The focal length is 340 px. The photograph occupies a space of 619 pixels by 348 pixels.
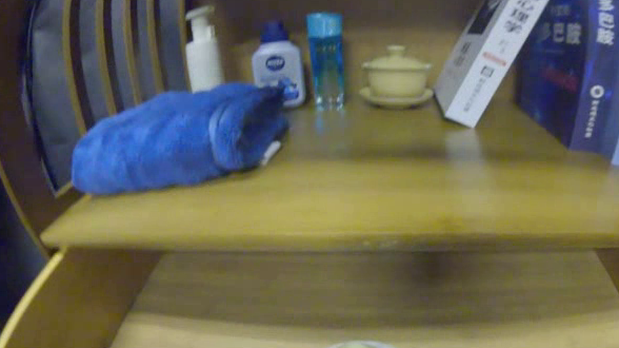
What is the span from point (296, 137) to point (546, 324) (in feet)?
0.970

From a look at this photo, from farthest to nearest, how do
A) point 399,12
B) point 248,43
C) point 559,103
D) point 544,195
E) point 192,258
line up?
point 248,43
point 399,12
point 192,258
point 559,103
point 544,195

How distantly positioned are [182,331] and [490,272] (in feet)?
0.945

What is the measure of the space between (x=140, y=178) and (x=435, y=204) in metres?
0.213

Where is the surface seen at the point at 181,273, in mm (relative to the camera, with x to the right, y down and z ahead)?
(-139, 110, 333)

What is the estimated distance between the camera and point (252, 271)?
0.322 metres

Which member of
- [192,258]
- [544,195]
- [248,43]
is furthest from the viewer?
[248,43]

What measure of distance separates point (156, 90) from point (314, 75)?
0.661 feet

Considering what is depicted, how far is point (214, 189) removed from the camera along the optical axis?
24.3 cm

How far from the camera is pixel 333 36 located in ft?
1.219

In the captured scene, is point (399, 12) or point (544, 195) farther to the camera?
point (399, 12)

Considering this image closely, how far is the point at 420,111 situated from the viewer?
38.8cm

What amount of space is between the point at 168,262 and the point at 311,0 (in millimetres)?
415

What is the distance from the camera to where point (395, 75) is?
35.7 centimetres

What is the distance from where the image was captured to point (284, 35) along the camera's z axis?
1.320 ft

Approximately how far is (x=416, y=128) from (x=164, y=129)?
22.6cm

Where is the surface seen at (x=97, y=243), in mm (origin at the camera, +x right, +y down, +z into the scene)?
(-156, 43, 210)

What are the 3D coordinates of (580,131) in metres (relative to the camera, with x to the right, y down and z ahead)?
(0.238, -0.062, 0.244)

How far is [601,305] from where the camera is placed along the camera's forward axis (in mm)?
203

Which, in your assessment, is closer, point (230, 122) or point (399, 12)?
point (230, 122)

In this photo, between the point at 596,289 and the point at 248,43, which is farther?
the point at 248,43

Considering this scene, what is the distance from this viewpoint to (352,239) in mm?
170

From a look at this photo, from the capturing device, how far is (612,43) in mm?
191
